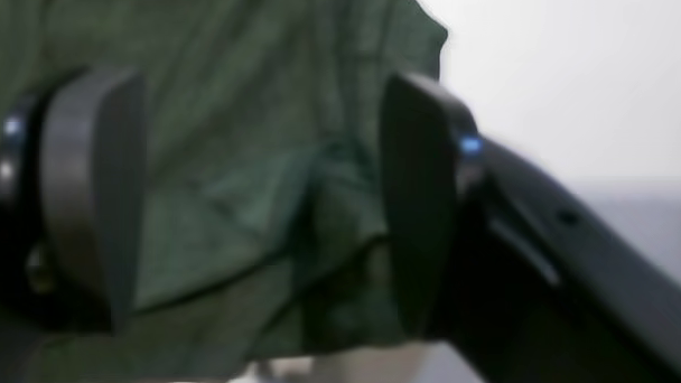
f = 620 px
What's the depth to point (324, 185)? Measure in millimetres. Approximately 200 millimetres.
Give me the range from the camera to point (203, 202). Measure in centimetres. Approximately 21.1 centimetres.
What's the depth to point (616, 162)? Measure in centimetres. Approximately 19.0 centimetres.
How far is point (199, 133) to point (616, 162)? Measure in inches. Approximately 5.1 inches.
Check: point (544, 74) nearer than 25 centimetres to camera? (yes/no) Yes.
